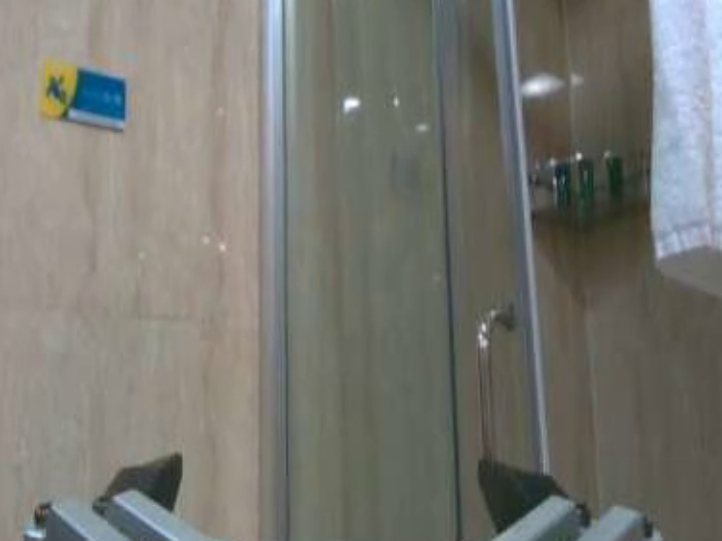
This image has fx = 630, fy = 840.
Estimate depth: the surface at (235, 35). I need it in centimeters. I'd estimate 101.6 centimeters.
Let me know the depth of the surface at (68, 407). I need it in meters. I'd estimate 0.790 meters.
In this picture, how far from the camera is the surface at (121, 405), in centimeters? It's 83.2 centimeters away.
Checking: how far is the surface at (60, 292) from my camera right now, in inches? I'd estimate 31.6 inches.
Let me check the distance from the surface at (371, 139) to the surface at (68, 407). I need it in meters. That's roughly 0.499 meters.
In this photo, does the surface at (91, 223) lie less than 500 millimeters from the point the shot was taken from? no
